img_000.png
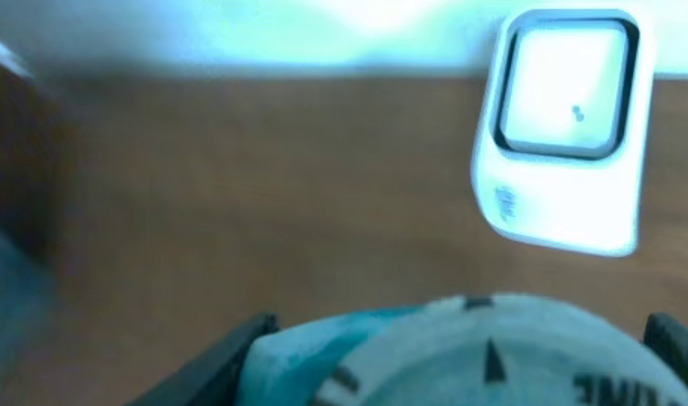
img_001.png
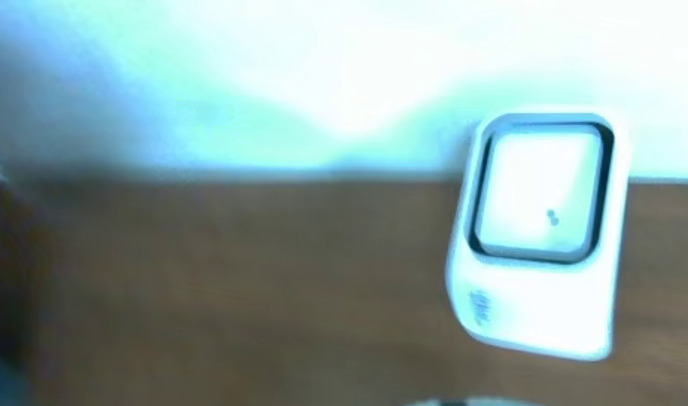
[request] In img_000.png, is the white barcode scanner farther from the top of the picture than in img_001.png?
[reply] No
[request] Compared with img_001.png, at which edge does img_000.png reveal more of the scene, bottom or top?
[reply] Bottom
